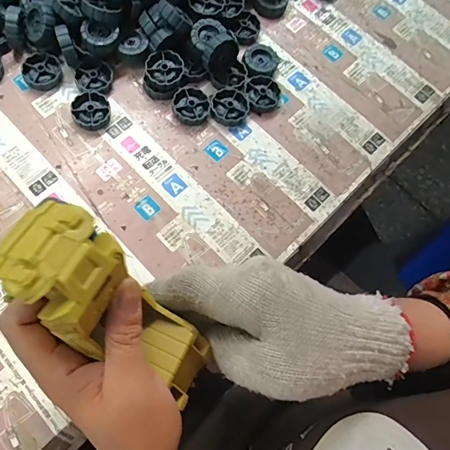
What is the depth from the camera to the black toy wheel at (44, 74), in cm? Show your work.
Edge pixels: (21, 71), (62, 72)
Physical span across the line of sight ≈ 4.3 cm
Span in the image = √((62 − 21)² + (72 − 71)²) = 41 px
Focal length ≈ 400 px
Distance from the camera = focal length × physical span ÷ span in the image = 400 × 4.3 ÷ 41 = 42.0 cm
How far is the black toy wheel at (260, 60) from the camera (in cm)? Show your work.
Edge pixels: (241, 60), (279, 60)
Physical span across the line of sight ≈ 4.1 cm
Span in the image = 279 − 241 = 38 px
Distance from the camera = focal length × physical span ÷ span in the image = 400 × 4.1 ÷ 38 = 43.2 cm
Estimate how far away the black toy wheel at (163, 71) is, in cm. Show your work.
Edge pixels: (163, 49), (163, 100)
Physical span across the line of sight ≈ 5.2 cm
Span in the image = 100 − 49 = 51 px
Distance from the camera = focal length × physical span ÷ span in the image = 400 × 5.2 ÷ 51 = 40.8 cm
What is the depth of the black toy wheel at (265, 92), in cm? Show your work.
Edge pixels: (262, 74), (262, 114)
Physical span across the line of sight ≈ 4.2 cm
Span in the image = 114 − 74 = 40 px
Distance from the camera = focal length × physical span ÷ span in the image = 400 × 4.2 ÷ 40 = 42.0 cm
